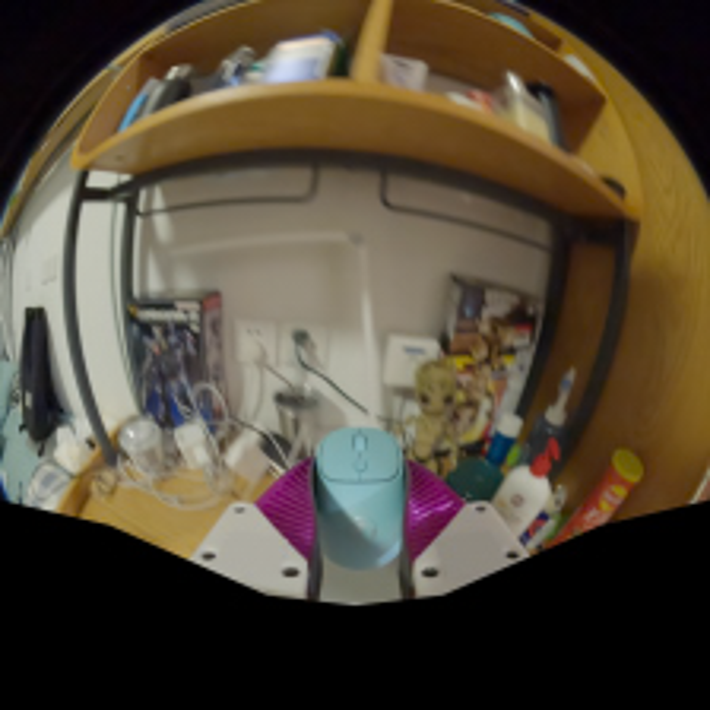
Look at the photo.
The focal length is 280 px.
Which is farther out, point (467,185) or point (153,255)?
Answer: point (153,255)
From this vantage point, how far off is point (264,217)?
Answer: about 42.4 centimeters
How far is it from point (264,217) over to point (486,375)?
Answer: about 48.9 centimeters
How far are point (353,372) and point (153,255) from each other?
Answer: about 48.8 centimeters
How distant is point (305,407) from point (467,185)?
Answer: about 43.0 centimeters
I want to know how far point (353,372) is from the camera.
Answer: about 53.3 centimeters
